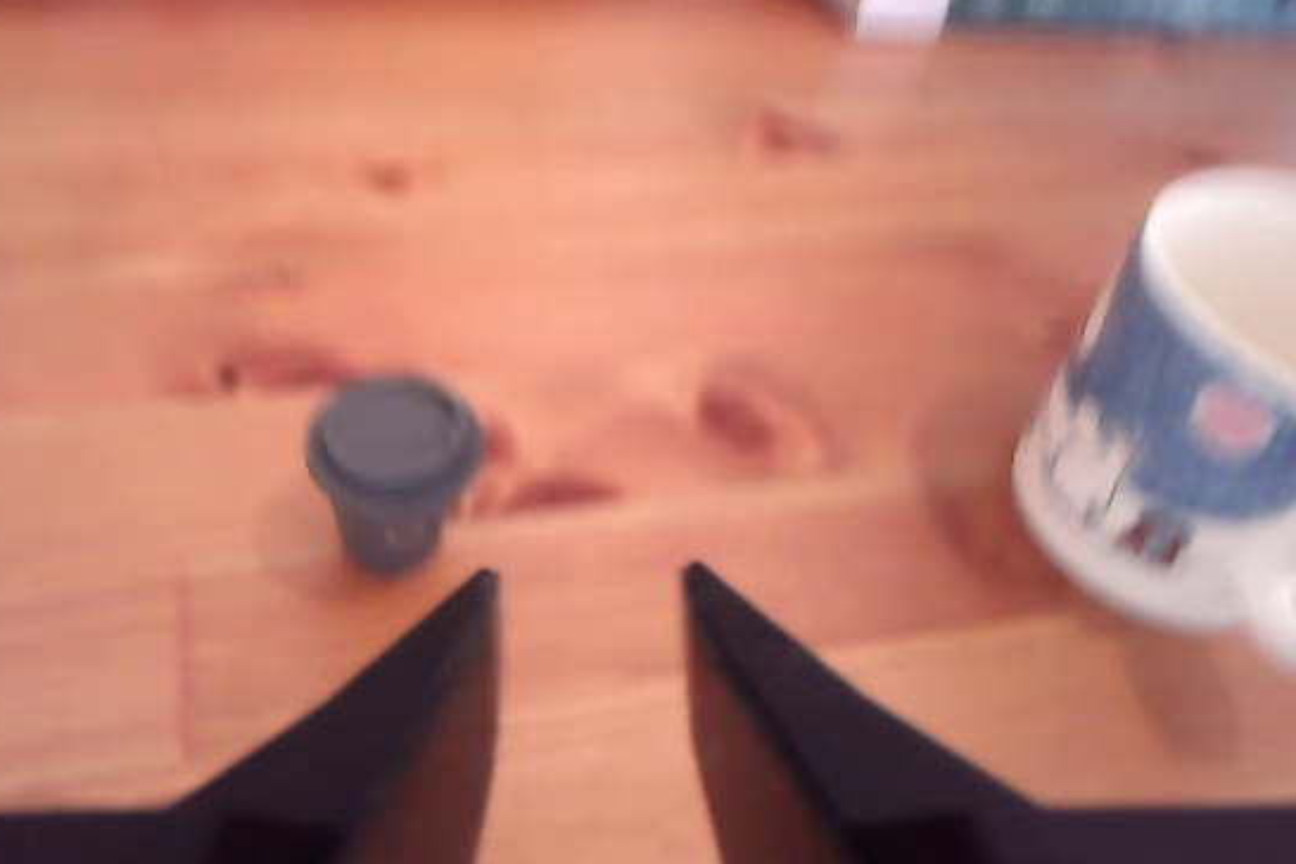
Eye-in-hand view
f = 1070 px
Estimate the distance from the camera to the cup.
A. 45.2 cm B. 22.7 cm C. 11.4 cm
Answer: B. 22.7 cm
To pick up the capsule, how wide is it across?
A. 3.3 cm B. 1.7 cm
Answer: A. 3.3 cm
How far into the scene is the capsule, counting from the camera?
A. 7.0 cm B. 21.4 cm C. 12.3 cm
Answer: B. 21.4 cm
